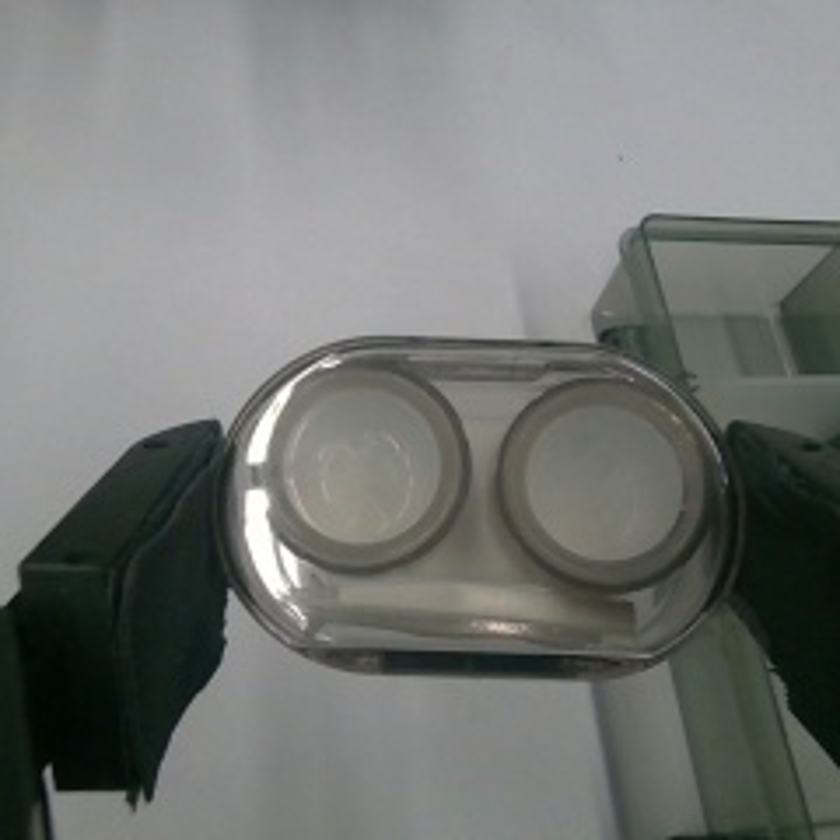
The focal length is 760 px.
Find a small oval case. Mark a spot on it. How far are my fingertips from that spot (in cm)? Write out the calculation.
Where the fingertips would meet: at (465, 464), depth ≈ 11.2 cm
Small oval case: at (474, 505), depth ≈ 7.9 cm
Forward = object depth - fingertip depth = 7.9 - 11.2 = -3.3 cm
Right of the fingertips ≈ -0.2 cm
Down from the fingertips ≈ 0.2 cm
Straight-line distance = sqrt(forward^2 + right^2 + down^2) = sqrt((-3.3)^2 + (-0.2)^2 + 0.2^2) = 3.3 cm
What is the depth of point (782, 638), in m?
0.079
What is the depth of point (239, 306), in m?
0.216
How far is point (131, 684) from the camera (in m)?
0.065
